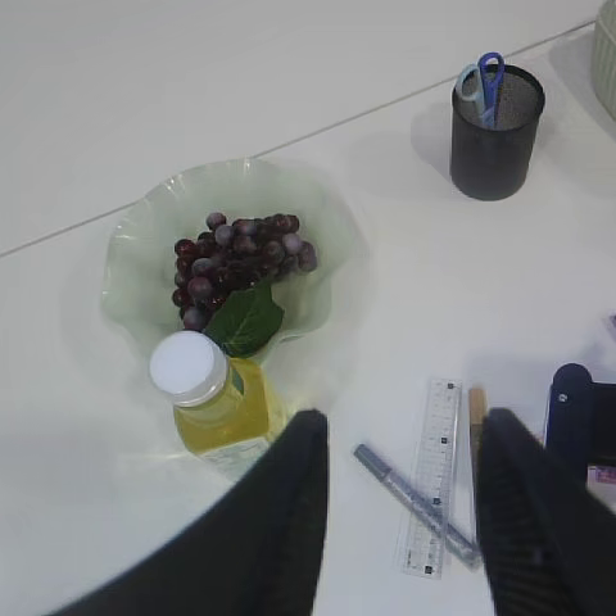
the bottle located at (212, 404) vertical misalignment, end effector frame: 5.0in down.
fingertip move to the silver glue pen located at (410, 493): 0.4in to the right; 10.3in down; 12.3in forward.
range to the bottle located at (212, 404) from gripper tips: 11.0in.
